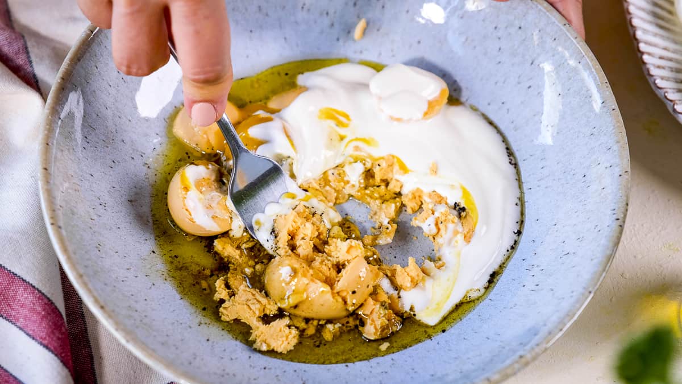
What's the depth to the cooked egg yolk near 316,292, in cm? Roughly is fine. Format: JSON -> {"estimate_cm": 30}
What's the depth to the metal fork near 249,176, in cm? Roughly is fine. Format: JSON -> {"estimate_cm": 32}
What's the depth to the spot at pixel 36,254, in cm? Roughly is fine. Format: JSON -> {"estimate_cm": 31}
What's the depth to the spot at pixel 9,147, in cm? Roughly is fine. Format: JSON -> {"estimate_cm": 33}
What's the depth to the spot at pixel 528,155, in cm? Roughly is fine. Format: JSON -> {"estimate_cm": 34}
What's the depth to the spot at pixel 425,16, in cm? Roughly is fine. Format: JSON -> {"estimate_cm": 36}
